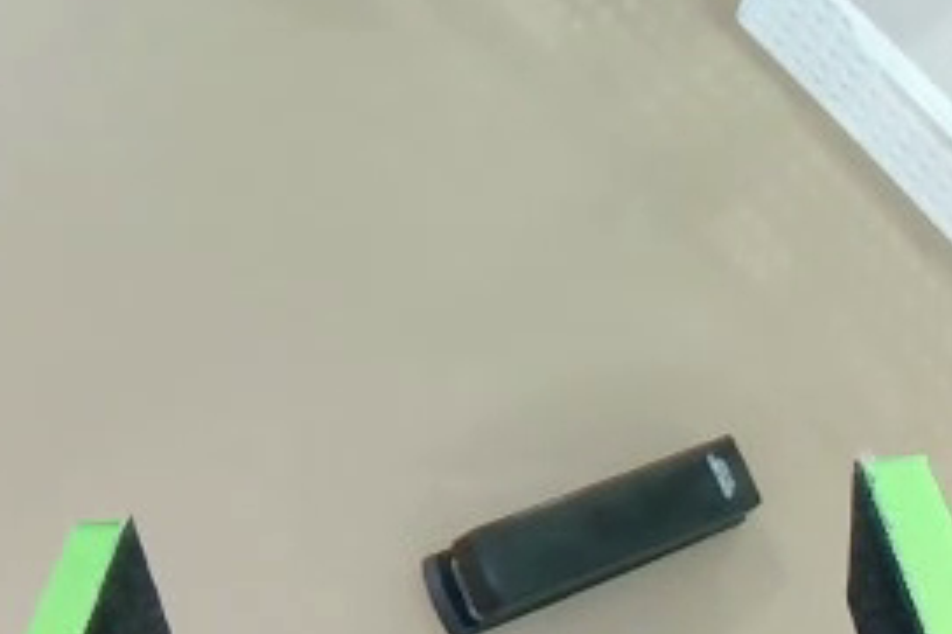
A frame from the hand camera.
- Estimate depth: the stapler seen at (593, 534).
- 41.3 centimetres.
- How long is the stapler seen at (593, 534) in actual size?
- 12.0 centimetres.
